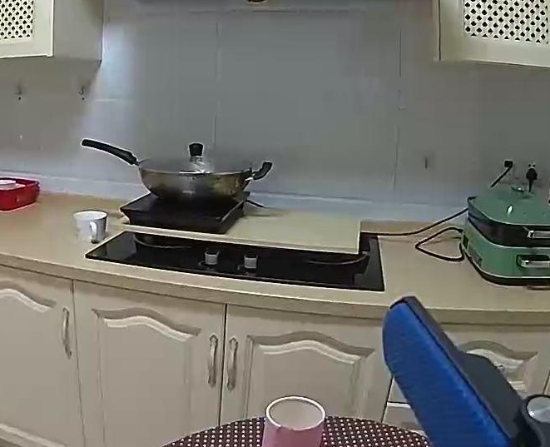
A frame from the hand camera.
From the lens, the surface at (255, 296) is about 1.12 m away.
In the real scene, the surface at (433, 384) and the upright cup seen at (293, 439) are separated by 0.57 m, point to point.
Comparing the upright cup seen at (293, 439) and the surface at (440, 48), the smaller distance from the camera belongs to the upright cup seen at (293, 439).
